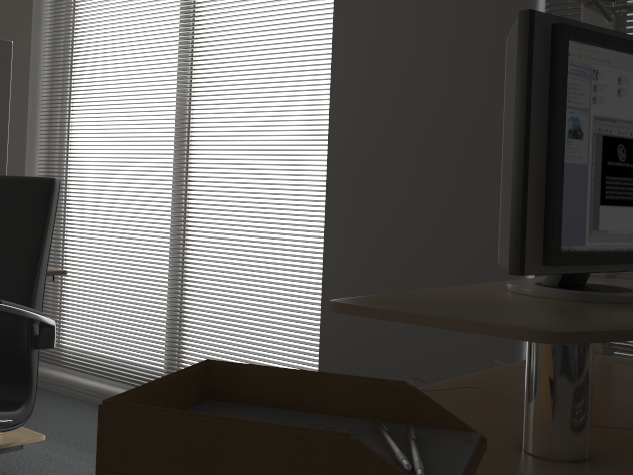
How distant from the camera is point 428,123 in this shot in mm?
3096

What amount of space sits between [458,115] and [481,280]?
56cm

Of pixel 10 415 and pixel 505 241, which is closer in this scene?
pixel 505 241

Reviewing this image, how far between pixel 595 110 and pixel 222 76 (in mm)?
2647

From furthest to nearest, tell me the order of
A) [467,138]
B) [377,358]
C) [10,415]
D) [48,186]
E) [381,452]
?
1. [377,358]
2. [467,138]
3. [48,186]
4. [10,415]
5. [381,452]

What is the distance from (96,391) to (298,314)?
1.19 m

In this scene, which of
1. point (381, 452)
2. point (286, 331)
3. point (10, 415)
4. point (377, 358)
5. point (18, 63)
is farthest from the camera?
point (18, 63)

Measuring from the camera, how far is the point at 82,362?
4.43m

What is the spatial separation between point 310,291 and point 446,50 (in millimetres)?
1090

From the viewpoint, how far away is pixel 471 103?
2.99 metres

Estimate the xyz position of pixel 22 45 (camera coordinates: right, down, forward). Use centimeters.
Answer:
(-157, -102, 463)

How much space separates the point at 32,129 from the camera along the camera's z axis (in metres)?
4.63

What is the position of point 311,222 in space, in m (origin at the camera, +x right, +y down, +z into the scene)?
(-0.02, -0.06, 3.66)

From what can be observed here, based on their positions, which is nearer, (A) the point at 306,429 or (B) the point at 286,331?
(A) the point at 306,429

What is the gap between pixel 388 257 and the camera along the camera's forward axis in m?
3.21

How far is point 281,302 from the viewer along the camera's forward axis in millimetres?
3625

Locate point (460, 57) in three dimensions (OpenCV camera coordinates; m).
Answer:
(0.49, -0.61, 3.01)

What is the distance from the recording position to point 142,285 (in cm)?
432

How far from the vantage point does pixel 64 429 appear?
3762 mm

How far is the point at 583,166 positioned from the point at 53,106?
3.87m

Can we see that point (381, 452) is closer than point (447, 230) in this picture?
Yes

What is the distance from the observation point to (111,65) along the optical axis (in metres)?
4.46

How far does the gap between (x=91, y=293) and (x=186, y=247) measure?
0.75 m
